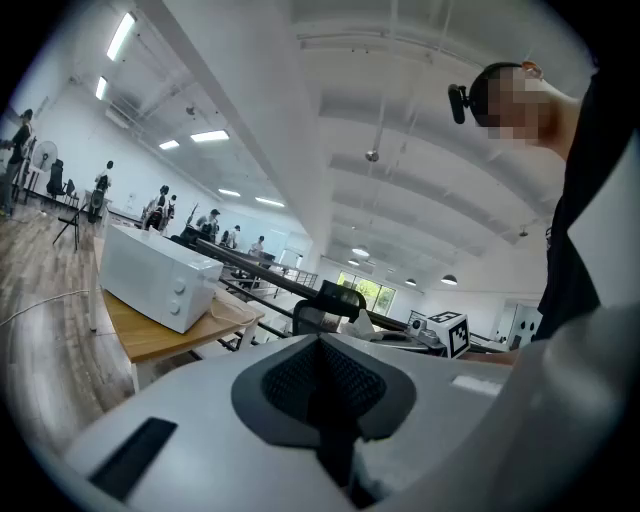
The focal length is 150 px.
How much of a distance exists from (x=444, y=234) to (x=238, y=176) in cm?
727.3

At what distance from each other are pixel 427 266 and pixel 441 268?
0.666 meters

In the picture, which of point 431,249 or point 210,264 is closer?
point 210,264

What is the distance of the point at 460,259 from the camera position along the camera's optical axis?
4524mm

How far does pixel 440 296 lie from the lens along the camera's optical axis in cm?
562.9

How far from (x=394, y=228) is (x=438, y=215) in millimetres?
1568

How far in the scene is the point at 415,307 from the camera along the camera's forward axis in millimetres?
5929

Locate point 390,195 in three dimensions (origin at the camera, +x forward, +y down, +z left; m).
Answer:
(3.494, -1.578, -1.825)

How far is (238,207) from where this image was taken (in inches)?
209.64

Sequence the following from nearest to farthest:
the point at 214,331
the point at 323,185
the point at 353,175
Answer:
the point at 214,331 < the point at 353,175 < the point at 323,185

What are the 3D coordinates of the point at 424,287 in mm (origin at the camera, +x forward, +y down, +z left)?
(6132, 1410, -4901)

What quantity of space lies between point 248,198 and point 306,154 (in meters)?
3.913

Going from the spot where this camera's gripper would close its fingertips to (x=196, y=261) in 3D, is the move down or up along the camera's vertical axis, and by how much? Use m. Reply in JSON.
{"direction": "up", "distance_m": 0.037}

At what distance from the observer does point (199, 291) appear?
457 millimetres

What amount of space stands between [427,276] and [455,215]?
3810 millimetres

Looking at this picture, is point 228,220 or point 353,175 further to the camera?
point 228,220

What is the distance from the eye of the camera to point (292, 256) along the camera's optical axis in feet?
17.490

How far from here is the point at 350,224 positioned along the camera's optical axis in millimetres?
5645

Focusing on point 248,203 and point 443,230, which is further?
point 248,203

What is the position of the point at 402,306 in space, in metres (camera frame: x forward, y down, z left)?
(6.034, 2.188, -3.700)

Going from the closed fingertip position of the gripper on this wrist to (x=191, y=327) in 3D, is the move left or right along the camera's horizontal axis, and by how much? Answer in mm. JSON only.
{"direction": "left", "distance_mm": 503}

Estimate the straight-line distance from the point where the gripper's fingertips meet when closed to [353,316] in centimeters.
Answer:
84.0

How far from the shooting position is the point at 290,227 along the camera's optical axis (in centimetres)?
525.1

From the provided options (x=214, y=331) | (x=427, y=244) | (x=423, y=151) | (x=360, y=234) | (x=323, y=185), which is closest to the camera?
(x=214, y=331)

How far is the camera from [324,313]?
0.827 meters

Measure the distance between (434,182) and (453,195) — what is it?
0.599 m

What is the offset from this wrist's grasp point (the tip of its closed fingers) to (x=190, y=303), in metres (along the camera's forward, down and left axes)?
(0.289, 0.099, 0.430)
